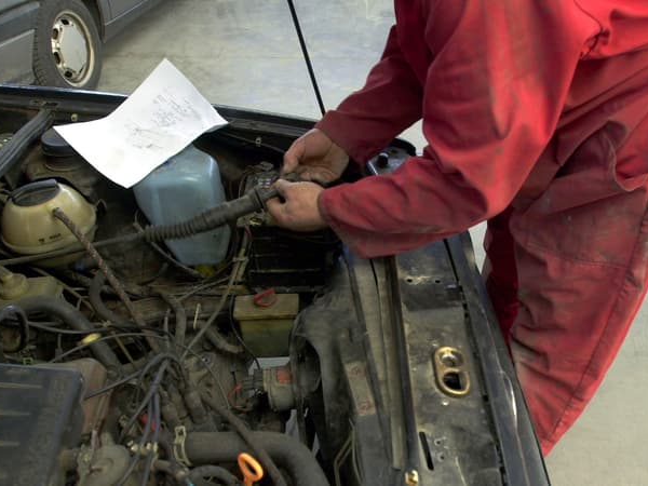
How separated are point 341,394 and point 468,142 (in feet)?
1.47

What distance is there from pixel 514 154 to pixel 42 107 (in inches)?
46.9

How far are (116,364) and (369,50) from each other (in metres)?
3.43

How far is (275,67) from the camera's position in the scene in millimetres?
3757

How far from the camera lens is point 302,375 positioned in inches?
40.7

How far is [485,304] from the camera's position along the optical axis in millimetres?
985

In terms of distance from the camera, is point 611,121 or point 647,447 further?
point 647,447

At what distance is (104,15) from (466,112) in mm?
3184

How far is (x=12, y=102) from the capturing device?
4.85 ft

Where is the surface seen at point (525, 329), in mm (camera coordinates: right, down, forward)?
(415, 179, 1136)

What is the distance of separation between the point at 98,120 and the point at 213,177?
348 mm

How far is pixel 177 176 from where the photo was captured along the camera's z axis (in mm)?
1223

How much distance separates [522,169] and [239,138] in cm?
77

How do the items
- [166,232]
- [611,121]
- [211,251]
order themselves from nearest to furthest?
[611,121] < [166,232] < [211,251]

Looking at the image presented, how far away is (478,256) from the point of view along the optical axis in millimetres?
2237

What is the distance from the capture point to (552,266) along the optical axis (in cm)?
101

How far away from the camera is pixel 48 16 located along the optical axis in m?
2.75

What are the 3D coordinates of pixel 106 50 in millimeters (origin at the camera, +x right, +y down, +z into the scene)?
(-1476, -1314, 3972)

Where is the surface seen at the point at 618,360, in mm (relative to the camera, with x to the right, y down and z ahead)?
(995, 396, 1842)

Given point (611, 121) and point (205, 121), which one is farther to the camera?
point (205, 121)

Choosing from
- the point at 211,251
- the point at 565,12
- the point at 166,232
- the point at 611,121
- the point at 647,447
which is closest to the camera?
the point at 565,12

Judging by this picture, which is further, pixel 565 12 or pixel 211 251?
pixel 211 251

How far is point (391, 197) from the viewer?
88cm
